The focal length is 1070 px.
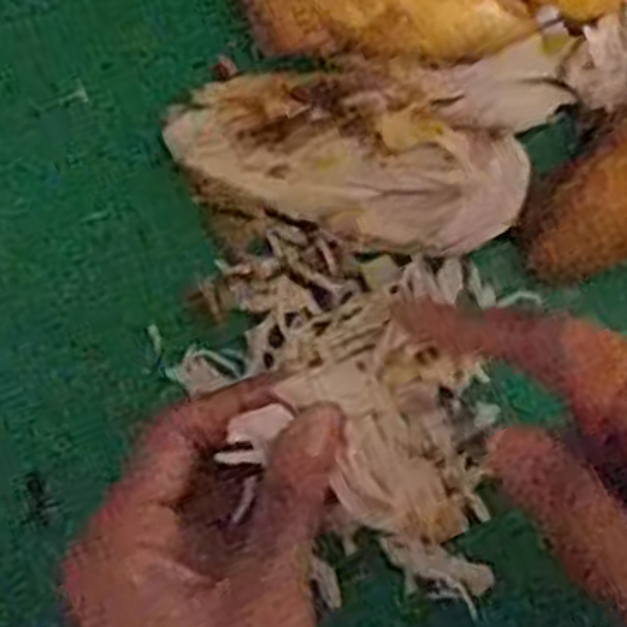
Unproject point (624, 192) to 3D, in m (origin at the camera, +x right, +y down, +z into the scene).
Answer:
(0.116, -0.045, 0.391)

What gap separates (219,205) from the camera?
1.368 feet

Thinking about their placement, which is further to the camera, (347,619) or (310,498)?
(347,619)

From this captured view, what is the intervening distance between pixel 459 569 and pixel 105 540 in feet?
0.50

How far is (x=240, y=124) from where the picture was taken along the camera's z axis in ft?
1.37

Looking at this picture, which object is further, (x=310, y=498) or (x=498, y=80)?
(x=498, y=80)

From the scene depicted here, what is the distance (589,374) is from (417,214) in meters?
0.13

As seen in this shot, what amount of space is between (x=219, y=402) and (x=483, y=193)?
13.9 centimetres

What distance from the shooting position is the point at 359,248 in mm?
415

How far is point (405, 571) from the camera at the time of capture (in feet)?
1.29

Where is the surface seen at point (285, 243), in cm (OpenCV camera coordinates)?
(-1.1, -2.7, 41.5)

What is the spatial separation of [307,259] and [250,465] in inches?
4.86

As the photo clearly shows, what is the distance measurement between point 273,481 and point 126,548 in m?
0.04

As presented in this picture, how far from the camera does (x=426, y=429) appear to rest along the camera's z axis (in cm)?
32.1

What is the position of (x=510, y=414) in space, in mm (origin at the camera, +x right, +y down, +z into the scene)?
(53, 27, 288)

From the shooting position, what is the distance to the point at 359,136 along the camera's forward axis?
0.40 metres

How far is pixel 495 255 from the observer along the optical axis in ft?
1.37

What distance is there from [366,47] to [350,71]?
0.01 m

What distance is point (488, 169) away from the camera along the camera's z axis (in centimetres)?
39.5

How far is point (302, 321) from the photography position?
0.41 metres
